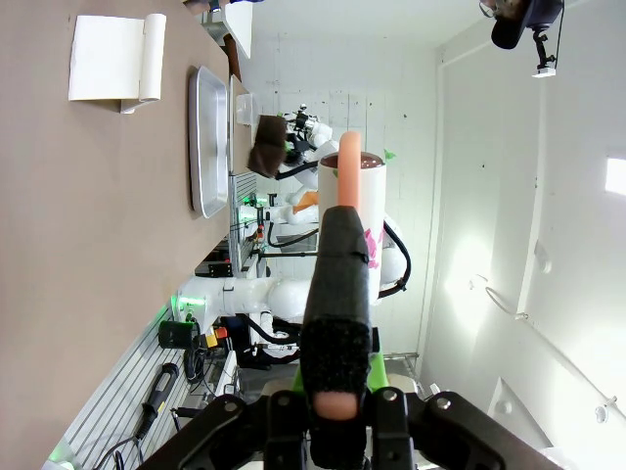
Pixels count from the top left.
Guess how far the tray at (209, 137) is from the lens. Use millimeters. Close to 898 mm.
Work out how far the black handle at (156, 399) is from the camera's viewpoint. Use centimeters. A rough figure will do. 76 cm, roughly.
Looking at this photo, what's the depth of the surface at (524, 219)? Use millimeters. Somewhere near 2203 mm.
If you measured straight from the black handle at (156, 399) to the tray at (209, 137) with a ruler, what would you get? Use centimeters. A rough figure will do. Straight line: 69 cm.
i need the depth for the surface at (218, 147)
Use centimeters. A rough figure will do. Looks like 99 cm.
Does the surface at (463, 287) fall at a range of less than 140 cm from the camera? Nope.
